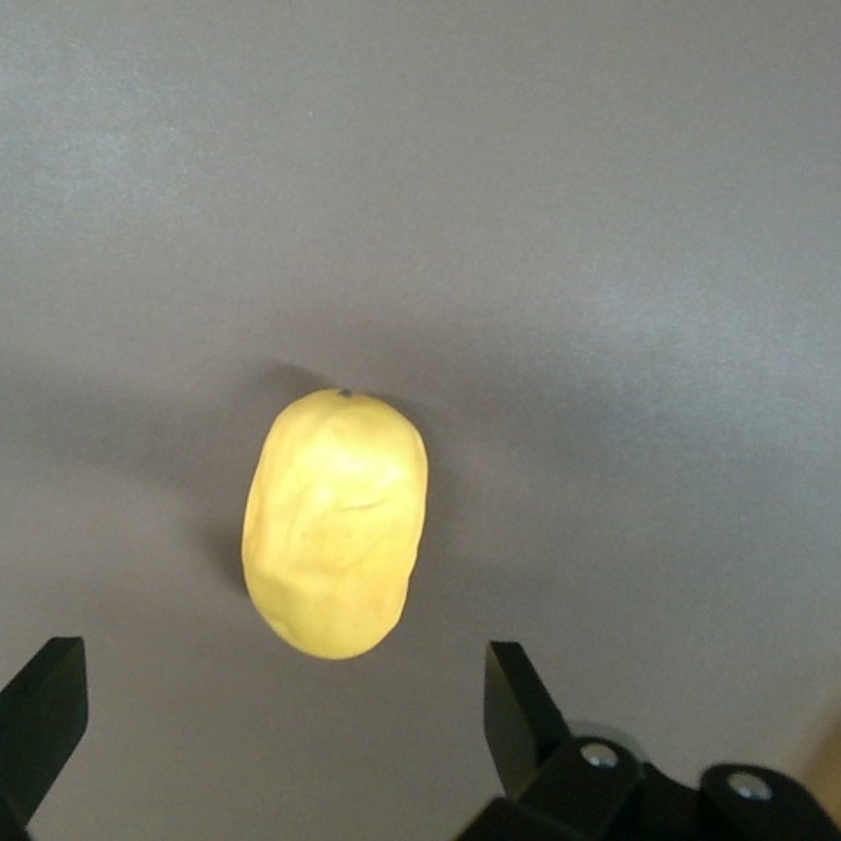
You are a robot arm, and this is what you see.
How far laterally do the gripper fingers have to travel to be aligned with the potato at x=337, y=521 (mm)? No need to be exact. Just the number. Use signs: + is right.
13

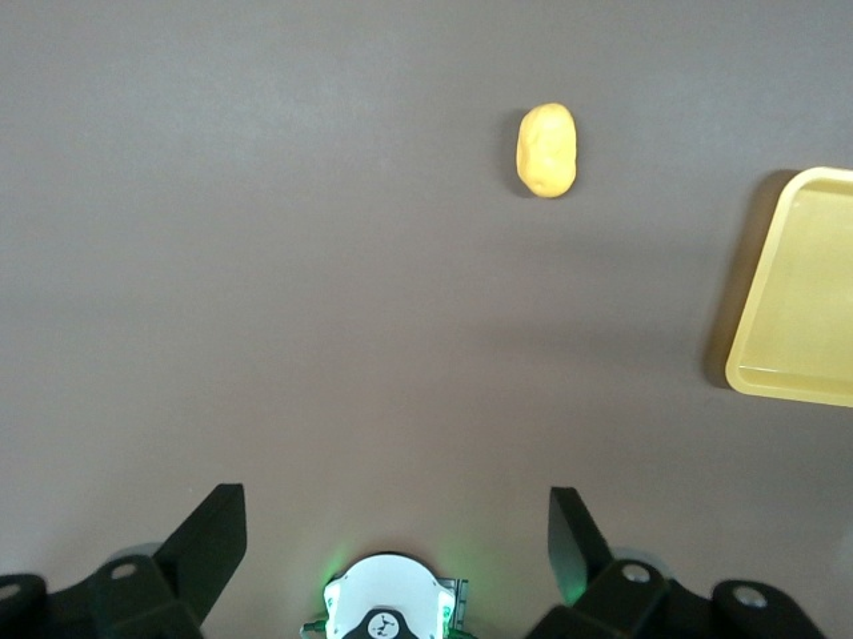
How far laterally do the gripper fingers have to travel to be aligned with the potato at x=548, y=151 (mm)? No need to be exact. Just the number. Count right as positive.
127

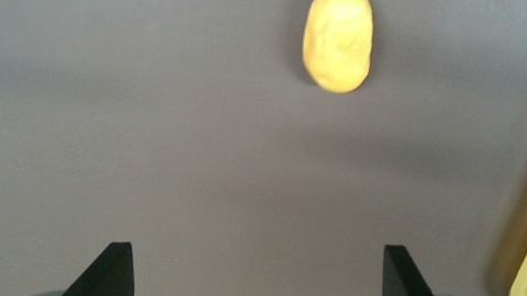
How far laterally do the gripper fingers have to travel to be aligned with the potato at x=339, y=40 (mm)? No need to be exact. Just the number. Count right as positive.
55

